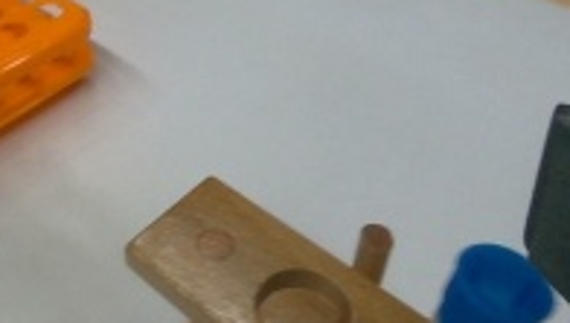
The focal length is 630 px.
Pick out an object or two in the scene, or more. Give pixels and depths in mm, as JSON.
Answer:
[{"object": "wooden rack", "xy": [245, 298], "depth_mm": 159}, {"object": "blue-capped tube", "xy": [490, 304], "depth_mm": 119}]

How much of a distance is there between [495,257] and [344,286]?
47 millimetres

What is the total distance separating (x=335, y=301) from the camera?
0.550ft

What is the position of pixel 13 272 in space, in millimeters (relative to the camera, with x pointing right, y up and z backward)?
(-113, -47, -254)

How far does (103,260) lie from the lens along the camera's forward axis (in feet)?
0.860

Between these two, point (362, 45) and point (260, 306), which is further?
point (362, 45)

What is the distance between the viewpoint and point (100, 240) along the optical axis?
0.269 m

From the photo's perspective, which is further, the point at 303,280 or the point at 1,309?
the point at 1,309

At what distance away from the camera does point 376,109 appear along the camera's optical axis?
335 millimetres

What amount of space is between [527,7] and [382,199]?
0.184 meters

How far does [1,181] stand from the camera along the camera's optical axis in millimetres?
285

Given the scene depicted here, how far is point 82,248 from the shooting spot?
0.265m

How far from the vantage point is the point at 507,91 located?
35.0cm

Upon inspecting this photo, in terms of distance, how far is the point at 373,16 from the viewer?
390mm

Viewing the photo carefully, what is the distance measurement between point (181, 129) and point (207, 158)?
0.024 metres

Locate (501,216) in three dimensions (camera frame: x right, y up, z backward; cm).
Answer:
(8.9, -2.2, -29.4)

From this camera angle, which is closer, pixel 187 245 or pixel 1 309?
pixel 187 245

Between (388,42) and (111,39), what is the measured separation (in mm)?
161
